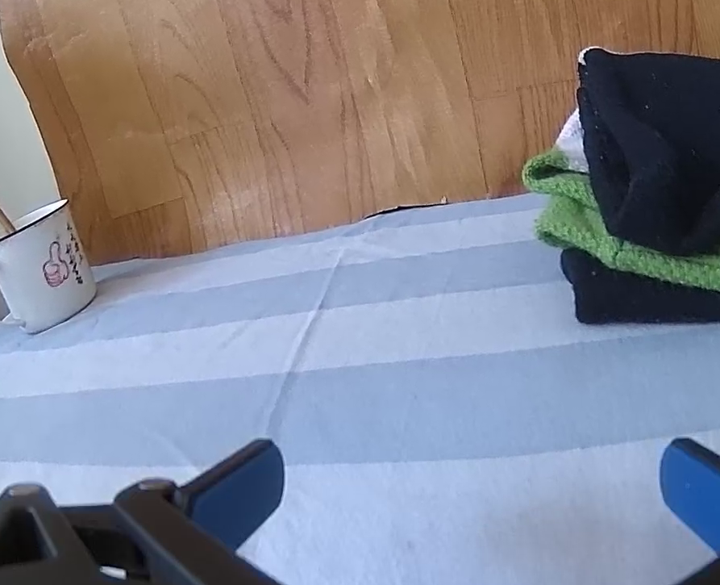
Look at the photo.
Is the white enamel mug located at (33, 267) less than 20 centimeters from the camera?
no

Is the grey-striped cloth-covered tabletop located at (384, 332) less than 62 centimeters from the camera?
yes

Is the spot at (466, 165) less than 68 centimeters from the camera?
yes

